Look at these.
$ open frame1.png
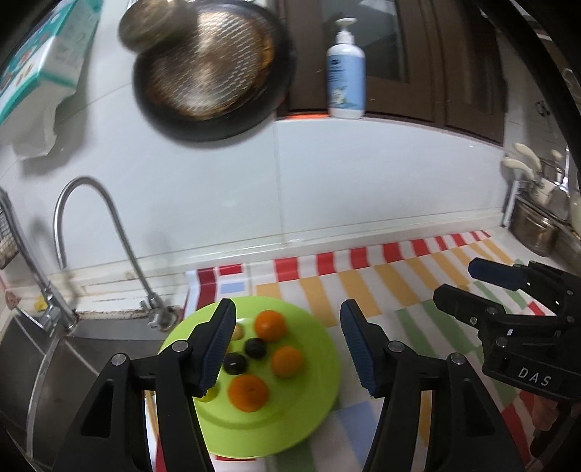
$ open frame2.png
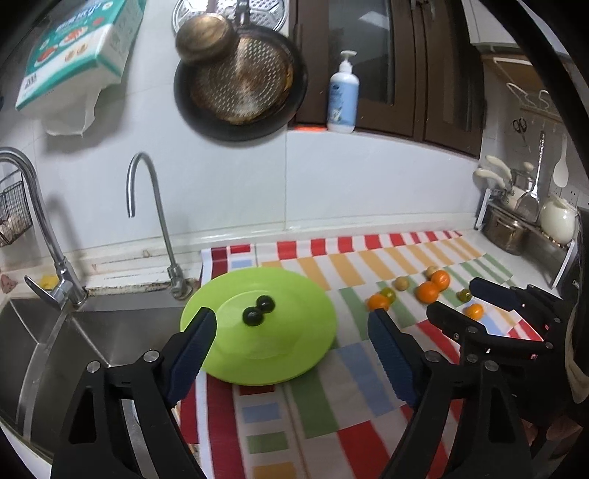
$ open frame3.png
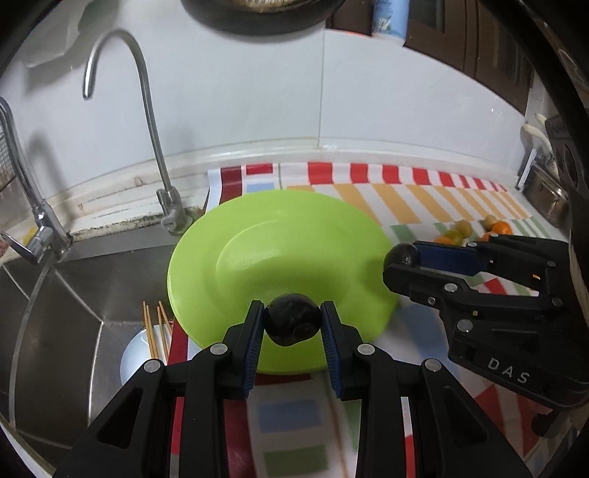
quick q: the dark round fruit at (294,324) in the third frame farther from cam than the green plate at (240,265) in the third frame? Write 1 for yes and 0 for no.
0

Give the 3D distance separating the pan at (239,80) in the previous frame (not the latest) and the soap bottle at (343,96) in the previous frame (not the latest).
Approximately 20.9 cm

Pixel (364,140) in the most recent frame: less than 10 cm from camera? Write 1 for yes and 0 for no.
0

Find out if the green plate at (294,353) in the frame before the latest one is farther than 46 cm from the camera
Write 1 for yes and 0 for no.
0

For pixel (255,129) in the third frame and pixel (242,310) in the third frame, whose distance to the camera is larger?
Pixel (255,129) in the third frame

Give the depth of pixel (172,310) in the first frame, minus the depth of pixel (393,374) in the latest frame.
26.8 cm

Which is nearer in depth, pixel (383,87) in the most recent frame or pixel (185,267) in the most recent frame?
Pixel (185,267) in the most recent frame

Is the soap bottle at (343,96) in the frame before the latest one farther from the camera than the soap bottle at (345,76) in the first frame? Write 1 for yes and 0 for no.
1

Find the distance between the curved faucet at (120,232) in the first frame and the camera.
Approximately 22.1 cm

